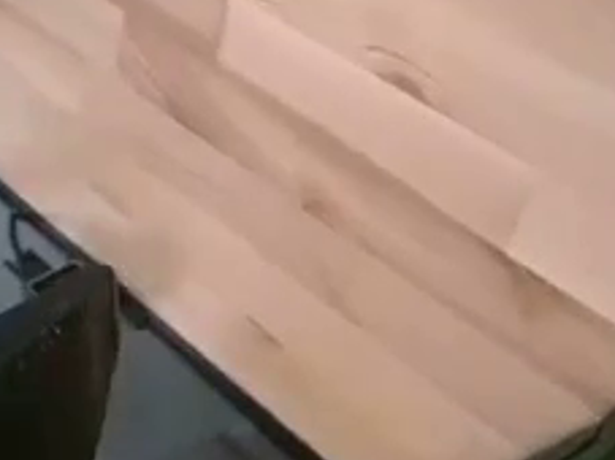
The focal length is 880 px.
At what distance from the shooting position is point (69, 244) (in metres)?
0.643

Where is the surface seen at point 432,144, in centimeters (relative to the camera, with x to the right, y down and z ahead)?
(5.8, -4.0, 40.0)

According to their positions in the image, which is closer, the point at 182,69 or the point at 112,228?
the point at 182,69

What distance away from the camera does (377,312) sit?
46.0 centimetres

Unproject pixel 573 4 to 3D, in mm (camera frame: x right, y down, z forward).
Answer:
(103, -88, 331)

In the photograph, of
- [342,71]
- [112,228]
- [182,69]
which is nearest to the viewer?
[342,71]

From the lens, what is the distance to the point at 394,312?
453 millimetres

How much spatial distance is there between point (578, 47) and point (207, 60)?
0.714 ft

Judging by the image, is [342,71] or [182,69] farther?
[182,69]

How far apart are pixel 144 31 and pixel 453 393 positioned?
0.874ft

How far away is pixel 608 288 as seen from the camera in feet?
1.201

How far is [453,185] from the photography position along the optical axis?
0.400 m

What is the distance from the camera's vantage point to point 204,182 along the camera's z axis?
0.517 metres

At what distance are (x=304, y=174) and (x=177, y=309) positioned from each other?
16.6cm

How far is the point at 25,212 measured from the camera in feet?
2.185

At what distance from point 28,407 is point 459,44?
0.317m

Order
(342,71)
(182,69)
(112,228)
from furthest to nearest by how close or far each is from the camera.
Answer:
(112,228), (182,69), (342,71)

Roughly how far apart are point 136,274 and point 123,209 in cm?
4.7

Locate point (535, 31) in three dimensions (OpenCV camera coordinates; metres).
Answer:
(0.092, -0.080, 0.346)

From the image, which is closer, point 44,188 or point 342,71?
point 342,71

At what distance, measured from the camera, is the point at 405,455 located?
485mm

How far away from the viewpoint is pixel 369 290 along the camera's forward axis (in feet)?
1.507

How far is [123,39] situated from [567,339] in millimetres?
307
